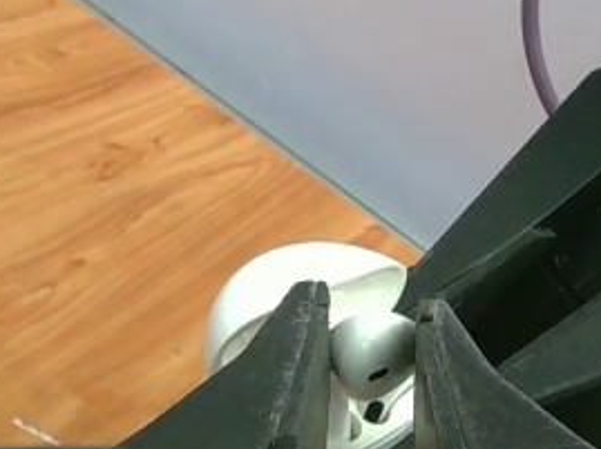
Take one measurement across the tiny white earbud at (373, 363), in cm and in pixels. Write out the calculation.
Physical span ~ 1.4 cm
Edge pixels: (373, 313), (373, 398)
Apparent span = 398 - 313 = 85 px
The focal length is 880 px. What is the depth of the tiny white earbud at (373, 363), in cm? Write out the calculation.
Depth = focal length * physical span / apparent span = 880 * 1.4 / 85 = 14.5 cm
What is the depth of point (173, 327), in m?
0.55
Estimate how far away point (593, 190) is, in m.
0.22
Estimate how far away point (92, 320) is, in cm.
52.0
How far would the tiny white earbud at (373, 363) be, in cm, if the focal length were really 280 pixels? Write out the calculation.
Depth = focal length * physical span / apparent span = 280 * 1.4 / 85 = 4.6 cm
